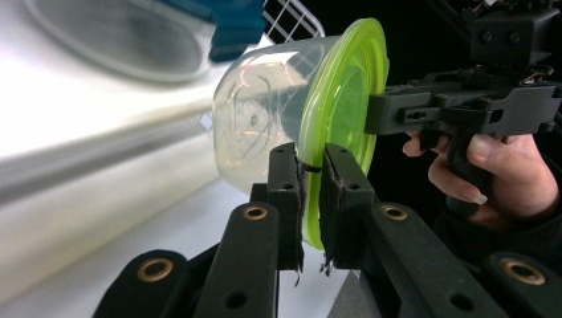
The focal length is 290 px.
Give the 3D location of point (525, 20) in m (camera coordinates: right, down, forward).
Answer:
(0.143, -0.082, 0.168)

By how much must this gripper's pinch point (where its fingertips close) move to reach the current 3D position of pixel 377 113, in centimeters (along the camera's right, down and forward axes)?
(4.9, -3.6, 6.2)

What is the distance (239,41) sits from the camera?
0.182 metres

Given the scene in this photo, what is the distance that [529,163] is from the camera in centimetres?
19.5

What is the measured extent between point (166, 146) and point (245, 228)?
370 mm

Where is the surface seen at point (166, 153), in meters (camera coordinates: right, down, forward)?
(-0.158, -0.009, 0.396)

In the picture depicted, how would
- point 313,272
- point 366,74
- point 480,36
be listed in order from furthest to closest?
point 313,272, point 480,36, point 366,74

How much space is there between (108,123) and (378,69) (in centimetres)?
34.7

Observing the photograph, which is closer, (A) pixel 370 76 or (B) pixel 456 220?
(A) pixel 370 76

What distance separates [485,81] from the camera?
187 millimetres

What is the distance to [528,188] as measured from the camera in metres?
0.203

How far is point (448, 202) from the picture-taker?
0.241m

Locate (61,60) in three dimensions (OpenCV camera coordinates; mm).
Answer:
(-303, -137, 394)

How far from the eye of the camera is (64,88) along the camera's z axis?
1.206 ft

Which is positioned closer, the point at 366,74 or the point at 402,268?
the point at 402,268

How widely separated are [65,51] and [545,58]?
1.756 feet

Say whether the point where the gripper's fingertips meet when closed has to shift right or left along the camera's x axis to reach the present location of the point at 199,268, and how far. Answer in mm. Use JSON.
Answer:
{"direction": "left", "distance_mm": 28}

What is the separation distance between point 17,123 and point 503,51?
1.468 feet

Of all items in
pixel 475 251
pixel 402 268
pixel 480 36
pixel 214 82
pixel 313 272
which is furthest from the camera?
pixel 214 82

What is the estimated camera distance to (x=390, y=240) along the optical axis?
60 millimetres

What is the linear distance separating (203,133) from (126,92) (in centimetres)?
12.5

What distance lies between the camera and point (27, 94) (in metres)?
0.336

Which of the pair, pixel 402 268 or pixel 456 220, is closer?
pixel 402 268

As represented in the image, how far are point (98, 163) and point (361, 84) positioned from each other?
309 millimetres

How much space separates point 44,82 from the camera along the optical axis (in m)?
0.357

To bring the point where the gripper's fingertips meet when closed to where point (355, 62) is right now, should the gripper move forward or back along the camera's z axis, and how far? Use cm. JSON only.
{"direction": "forward", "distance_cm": 4.1}

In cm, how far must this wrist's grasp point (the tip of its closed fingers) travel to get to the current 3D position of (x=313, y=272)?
36.6
